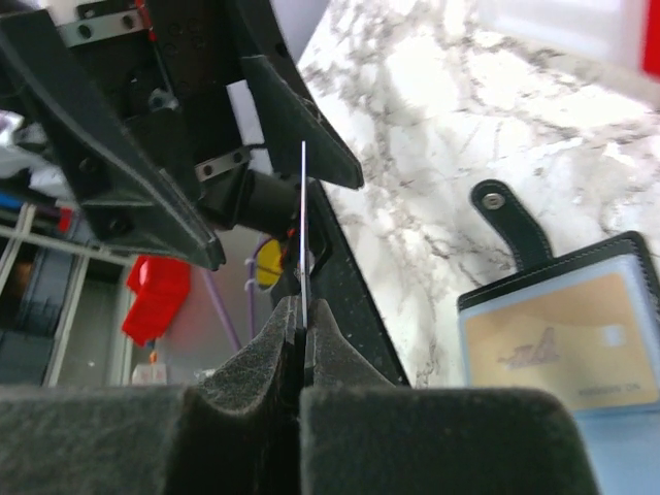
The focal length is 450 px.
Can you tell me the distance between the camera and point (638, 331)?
0.179 meters

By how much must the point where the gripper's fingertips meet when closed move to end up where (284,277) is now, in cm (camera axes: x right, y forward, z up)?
(-4.2, 32.9, -1.3)

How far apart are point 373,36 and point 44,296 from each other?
7.630 ft

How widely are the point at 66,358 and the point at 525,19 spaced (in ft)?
7.807

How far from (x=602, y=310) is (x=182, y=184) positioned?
20.5cm

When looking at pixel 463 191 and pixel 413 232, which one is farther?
pixel 413 232

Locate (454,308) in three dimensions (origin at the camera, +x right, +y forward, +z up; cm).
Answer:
(7.7, 27.6, -3.8)

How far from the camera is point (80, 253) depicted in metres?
2.431

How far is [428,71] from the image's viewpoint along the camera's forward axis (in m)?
0.363

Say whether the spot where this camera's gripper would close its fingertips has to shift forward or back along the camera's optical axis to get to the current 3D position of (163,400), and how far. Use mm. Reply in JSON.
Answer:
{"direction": "back", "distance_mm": 116}

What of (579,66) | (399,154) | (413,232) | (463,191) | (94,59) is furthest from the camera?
(399,154)

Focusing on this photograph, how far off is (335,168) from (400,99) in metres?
0.202

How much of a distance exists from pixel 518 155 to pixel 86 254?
2.590m

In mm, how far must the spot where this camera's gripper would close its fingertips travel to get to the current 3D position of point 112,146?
98

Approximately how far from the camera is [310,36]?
2.137ft

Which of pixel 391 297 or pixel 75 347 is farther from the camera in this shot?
pixel 75 347

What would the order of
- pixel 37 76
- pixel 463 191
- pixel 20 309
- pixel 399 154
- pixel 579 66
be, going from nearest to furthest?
pixel 37 76
pixel 579 66
pixel 463 191
pixel 399 154
pixel 20 309

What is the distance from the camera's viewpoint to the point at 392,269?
0.336 m

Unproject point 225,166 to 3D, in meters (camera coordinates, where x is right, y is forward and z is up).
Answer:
(-0.059, 0.251, 0.045)

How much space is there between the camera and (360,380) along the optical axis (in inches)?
3.12

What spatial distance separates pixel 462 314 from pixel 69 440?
24.6cm

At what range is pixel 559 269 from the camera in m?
0.218

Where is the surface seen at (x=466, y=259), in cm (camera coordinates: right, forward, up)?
(8.5, 27.8, -0.7)

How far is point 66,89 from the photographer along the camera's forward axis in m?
0.169

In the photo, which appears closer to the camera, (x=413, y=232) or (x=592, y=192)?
(x=592, y=192)

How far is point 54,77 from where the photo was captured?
0.549 feet

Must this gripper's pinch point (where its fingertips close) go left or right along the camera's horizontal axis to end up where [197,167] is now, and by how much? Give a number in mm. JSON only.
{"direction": "left", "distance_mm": 63}
